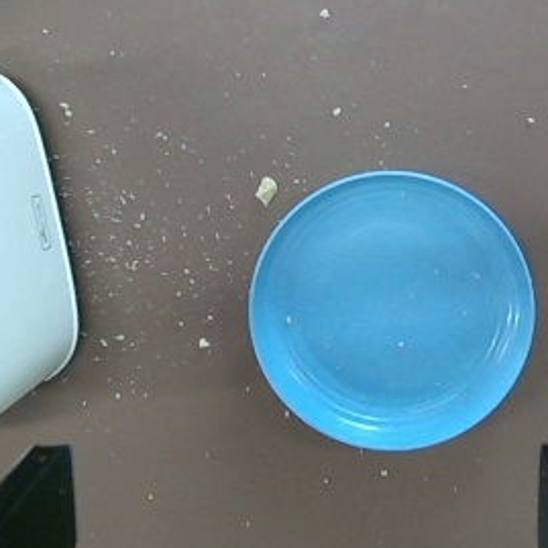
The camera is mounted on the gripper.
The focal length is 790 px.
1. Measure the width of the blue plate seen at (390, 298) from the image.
Around 7.8 in
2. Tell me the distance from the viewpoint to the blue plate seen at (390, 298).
Around 22.1 in
